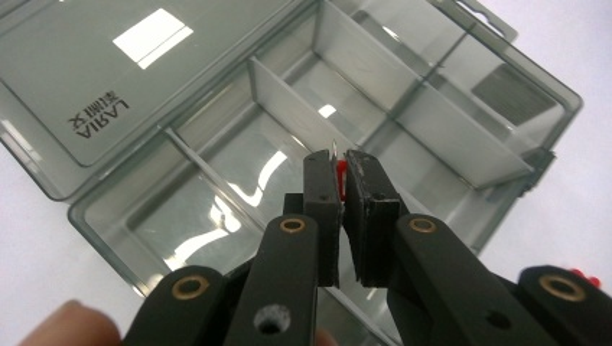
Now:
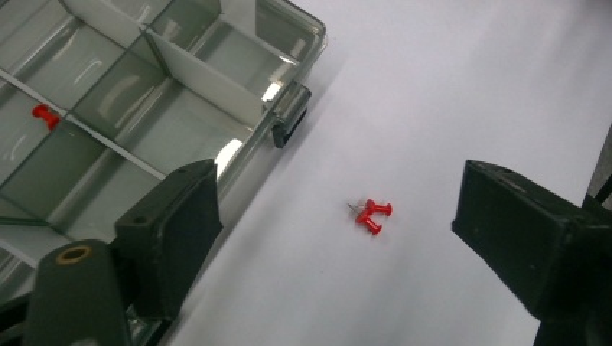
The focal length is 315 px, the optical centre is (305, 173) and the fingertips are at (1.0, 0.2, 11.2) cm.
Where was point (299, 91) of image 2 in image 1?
[547, 156]
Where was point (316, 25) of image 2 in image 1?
[572, 100]
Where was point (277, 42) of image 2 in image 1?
[507, 110]
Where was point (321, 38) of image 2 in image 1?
[573, 113]
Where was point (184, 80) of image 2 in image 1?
[409, 124]
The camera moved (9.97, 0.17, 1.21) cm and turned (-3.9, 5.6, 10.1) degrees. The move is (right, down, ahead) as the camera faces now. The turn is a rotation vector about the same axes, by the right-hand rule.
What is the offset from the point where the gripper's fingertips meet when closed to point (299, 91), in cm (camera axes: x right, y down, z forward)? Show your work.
In image 1: (547, 156)
Lens distortion: small
Corrected for the turn = (547, 156) rotated by (3.9, -5.6, -10.1) degrees = (496, 99)
Shift in x = 496 - 299 = 197 px
Pixels from centre = 496 - 305 = 191 px
Depth = (focal length × move right - pixels from centre × move ahead) / shift = (315 × 9.97 - 191 × 1.21) / 197 = (3140.55 - 231.11) / 197 = 2909.44 / 197 = 14.8 cm
Right of the camera = (x - centre x) × depth / focal length = (299 - 305) × 14.8 / 315 = -0.3 cm
Down from the camera = (y - centre y) × depth / focal length = (91 - 173) × 14.8 / 315 = -3.9 cm
Offset = (right, down, depth) - fingertips = (-0.3, -3.9, 14.8) - (1.0, 0.2, 11.2) = (-1.3, -4.1, 3.6) cm
Would closing now pinch that exact spot? no
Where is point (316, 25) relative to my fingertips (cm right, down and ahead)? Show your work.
In image 1: (572, 100)
Lens distortion: small
Corrected for the turn = (572, 100) rotated by (3.9, -5.6, -10.1) degrees = (511, 42)
Shift in x = 511 - 316 = 195 px
Pixels from centre = 511 - 305 = 206 px
Depth = (focal length × move right - pixels from centre × move ahead) / shift = (315 × 9.97 - 206 × 1.21) / 195 = (3140.55 - 249.26) / 195 = 2891.29 / 195 = 14.8 cm
Right of the camera = (x - centre x) × depth / focal length = (316 - 305) × 14.8 / 315 = 0.5 cm
Down from the camera = (y - centre y) × depth / focal length = (25 - 173) × 14.8 / 315 = -7.0 cm
Offset = (right, down, depth) - fingertips = (0.5, -7.0, 14.8) - (1.0, 0.2, 11.2) = (-0.5, -7.2, 3.6) cm
Would closing now pinch that exact spot? no
